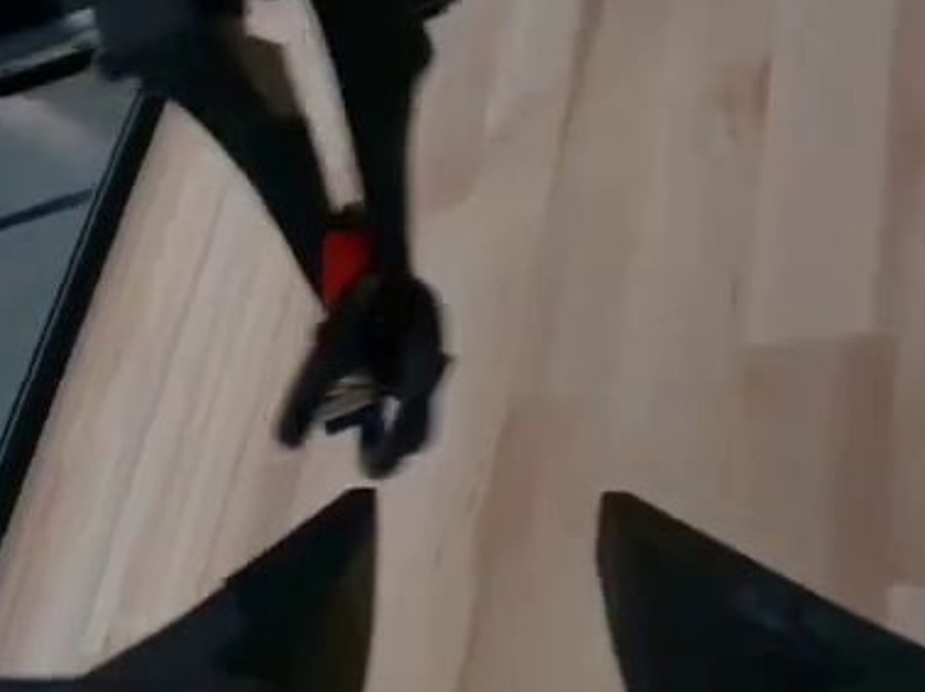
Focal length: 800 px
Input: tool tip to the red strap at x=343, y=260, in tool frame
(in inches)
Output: left 1.2 in, up 0.9 in, forward 3.4 in
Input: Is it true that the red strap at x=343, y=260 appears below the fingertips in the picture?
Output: no
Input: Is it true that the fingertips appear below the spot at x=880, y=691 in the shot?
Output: no
